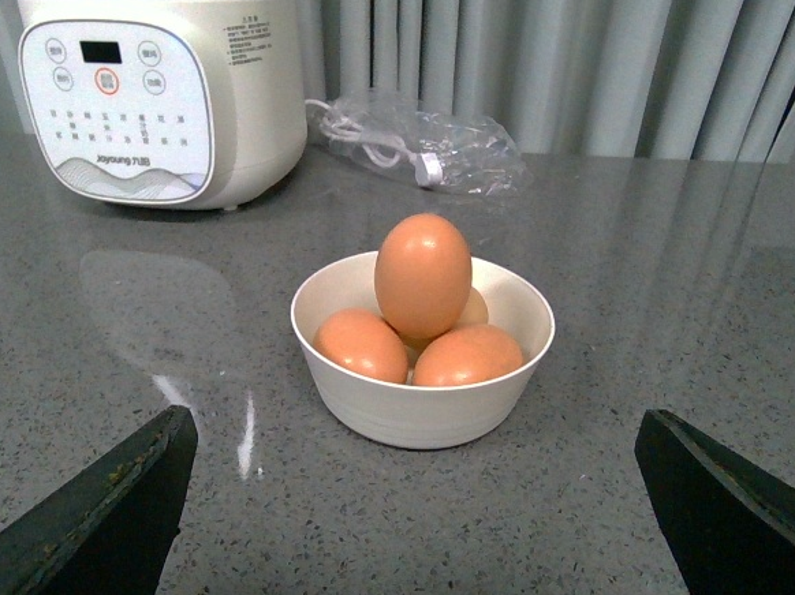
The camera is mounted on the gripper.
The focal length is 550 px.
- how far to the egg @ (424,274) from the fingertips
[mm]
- 134 mm
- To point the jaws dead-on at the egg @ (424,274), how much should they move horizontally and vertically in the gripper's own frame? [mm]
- right: 17 mm; down: 35 mm
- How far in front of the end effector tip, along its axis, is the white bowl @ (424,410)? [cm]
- 9 cm
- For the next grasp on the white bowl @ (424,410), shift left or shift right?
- right
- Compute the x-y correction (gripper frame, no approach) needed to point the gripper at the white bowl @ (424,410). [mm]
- right: 16 mm; down: 75 mm
